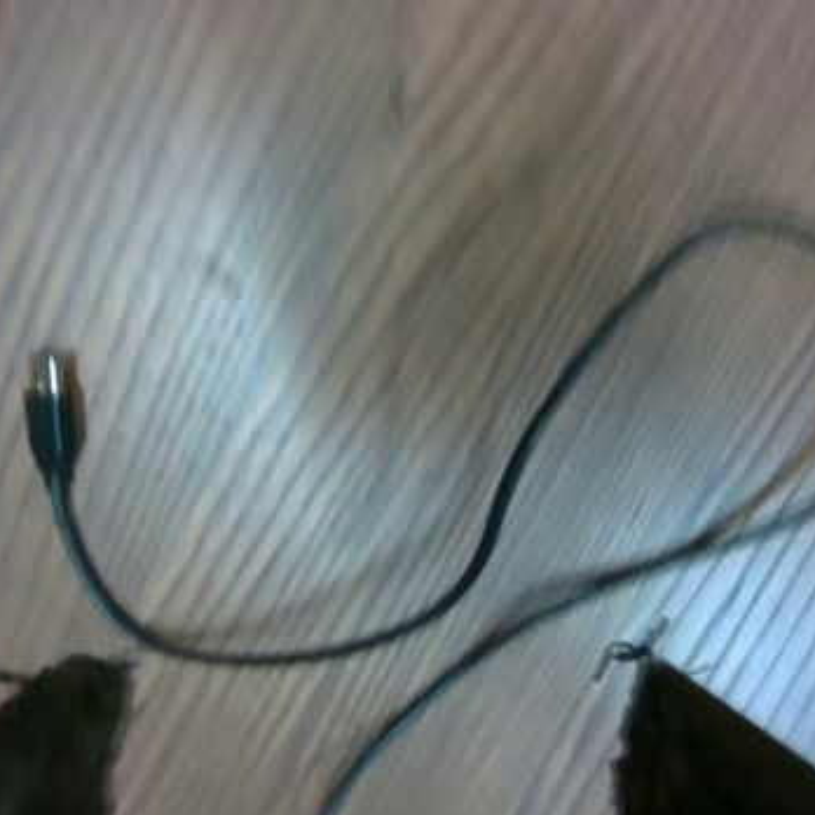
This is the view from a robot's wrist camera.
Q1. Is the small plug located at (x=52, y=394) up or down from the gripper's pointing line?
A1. down

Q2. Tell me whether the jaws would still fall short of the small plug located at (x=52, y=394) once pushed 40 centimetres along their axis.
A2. nope

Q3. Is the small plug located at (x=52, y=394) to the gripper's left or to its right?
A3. left

